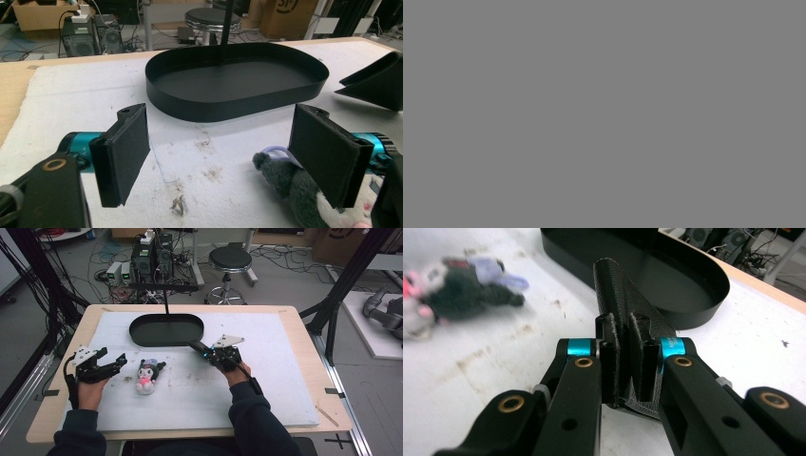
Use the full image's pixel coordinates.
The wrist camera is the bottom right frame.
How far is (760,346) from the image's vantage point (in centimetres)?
23.5

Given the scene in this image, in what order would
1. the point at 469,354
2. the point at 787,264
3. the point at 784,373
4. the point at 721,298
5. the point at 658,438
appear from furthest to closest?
the point at 787,264
the point at 721,298
the point at 784,373
the point at 469,354
the point at 658,438

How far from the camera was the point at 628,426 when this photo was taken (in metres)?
0.167

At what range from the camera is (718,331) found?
24.3 cm

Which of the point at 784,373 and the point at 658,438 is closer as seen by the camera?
the point at 658,438

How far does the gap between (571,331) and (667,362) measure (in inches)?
6.36

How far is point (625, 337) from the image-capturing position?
0.335 feet

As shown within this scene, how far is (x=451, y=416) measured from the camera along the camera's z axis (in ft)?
0.522

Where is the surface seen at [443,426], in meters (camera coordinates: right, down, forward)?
(-0.121, 0.064, 0.154)

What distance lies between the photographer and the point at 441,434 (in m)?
0.151

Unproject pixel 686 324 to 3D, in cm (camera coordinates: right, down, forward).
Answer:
(9.2, -1.9, 23.1)

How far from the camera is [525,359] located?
0.197m

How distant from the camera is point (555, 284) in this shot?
270 mm

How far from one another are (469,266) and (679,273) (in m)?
0.270

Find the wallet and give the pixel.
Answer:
(626, 309)

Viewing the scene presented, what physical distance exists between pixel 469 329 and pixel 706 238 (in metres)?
1.460

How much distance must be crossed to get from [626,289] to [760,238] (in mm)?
2071

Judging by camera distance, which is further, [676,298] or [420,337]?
[676,298]
